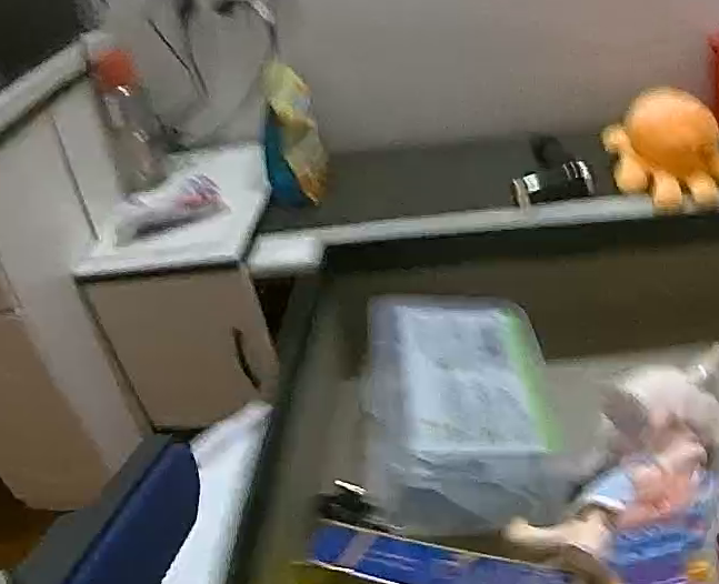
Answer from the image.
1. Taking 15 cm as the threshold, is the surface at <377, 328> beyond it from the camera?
Yes.
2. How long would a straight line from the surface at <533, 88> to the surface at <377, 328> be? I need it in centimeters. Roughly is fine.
102
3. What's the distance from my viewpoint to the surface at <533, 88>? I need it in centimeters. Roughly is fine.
115
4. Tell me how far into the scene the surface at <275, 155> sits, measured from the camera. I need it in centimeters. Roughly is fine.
108
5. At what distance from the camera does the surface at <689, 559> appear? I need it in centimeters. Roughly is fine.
14
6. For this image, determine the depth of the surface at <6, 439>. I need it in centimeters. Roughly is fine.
106
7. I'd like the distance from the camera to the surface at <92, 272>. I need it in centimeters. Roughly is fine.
102
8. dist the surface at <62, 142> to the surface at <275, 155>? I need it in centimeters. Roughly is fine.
35
